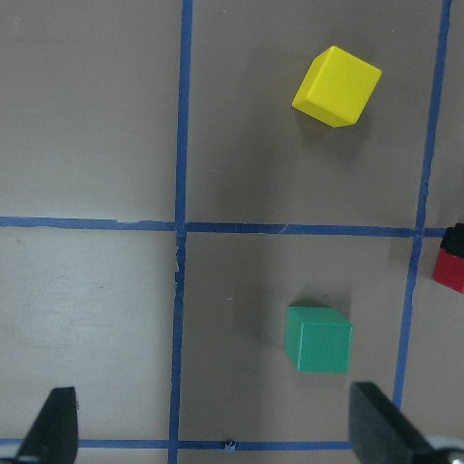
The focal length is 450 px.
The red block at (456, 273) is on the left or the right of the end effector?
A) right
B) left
A

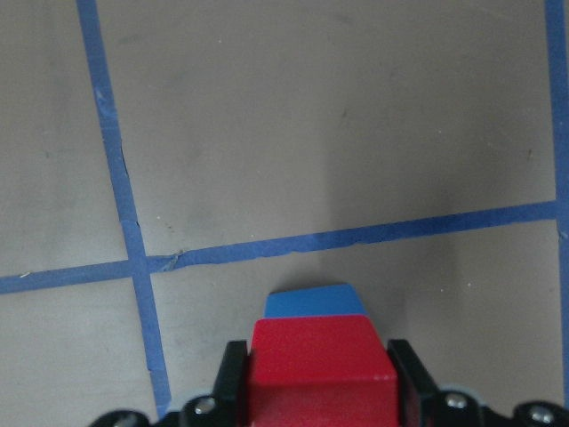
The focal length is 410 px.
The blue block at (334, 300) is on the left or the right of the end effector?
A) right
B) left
A

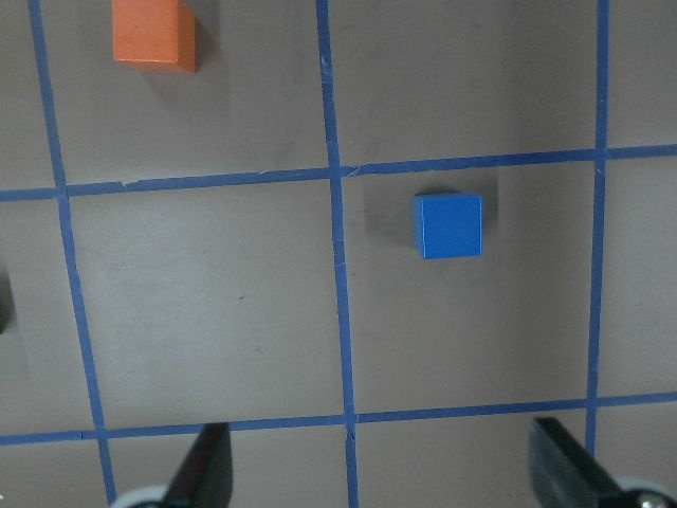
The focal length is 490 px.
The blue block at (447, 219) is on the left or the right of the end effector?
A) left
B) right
B

